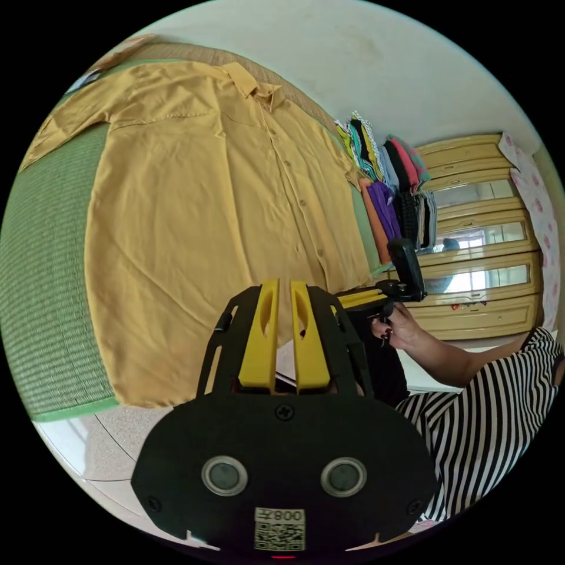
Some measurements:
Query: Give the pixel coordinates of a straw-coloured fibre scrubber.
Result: I don't see any straw-coloured fibre scrubber in this image.
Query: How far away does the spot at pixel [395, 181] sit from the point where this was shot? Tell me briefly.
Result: 80.9 centimeters.
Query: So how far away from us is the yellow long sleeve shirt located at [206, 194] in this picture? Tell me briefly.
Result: The yellow long sleeve shirt located at [206, 194] sits about 18.0 centimeters away.
